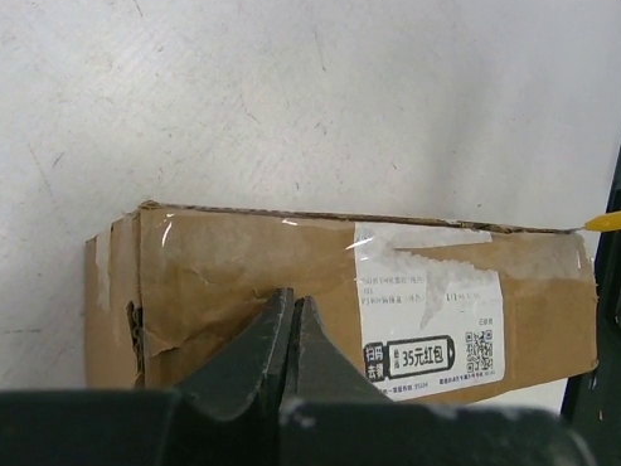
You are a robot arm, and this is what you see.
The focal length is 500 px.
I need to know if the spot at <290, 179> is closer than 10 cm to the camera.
no
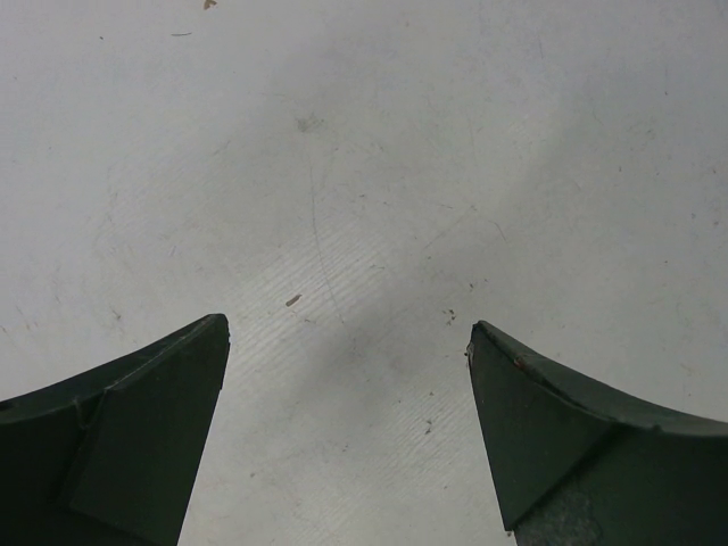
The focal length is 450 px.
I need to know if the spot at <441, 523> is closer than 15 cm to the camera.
no
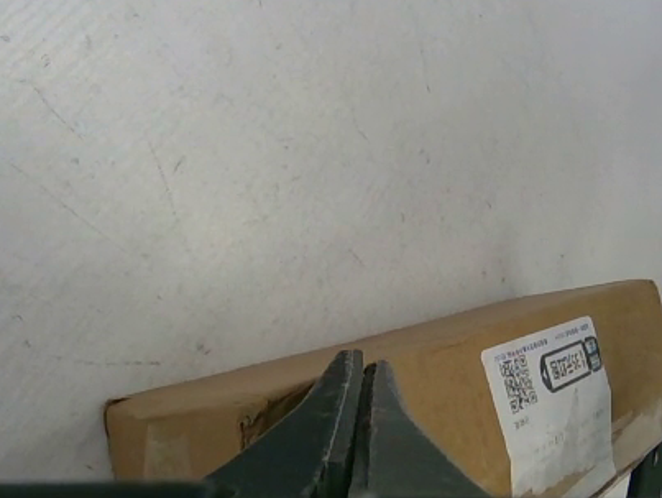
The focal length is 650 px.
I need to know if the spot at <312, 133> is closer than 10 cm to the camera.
no
